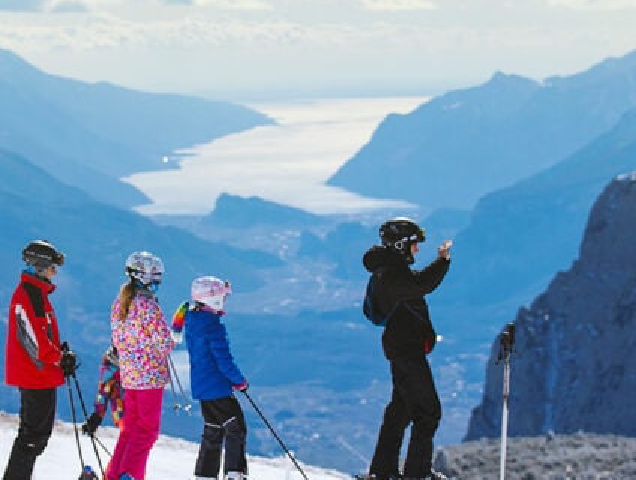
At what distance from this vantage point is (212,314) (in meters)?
14.2

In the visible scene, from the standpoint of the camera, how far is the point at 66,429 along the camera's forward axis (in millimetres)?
28943

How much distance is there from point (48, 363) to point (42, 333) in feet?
1.16

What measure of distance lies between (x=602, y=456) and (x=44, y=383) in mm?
18793

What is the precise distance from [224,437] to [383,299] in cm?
249

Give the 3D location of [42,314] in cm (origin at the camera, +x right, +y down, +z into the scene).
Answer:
(-293, 79, 1424)

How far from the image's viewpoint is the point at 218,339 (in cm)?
1423

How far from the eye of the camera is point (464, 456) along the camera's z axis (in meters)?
34.7

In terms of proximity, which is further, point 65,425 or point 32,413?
point 65,425

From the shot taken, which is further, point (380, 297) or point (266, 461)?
point (266, 461)

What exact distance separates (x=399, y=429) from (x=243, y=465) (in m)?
1.95

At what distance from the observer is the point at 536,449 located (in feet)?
109

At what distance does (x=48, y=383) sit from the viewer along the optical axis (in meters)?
14.5

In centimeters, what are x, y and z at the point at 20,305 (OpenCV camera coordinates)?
(-315, 69, 1414)

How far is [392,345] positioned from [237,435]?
2.10m

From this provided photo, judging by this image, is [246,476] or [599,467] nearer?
[246,476]

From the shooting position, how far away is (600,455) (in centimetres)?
3056

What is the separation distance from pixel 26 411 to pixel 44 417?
0.68 feet

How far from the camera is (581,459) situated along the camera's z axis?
30636mm

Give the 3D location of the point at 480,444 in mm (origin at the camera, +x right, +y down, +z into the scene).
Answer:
(4473, 5633, 37124)

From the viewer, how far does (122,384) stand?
1474cm
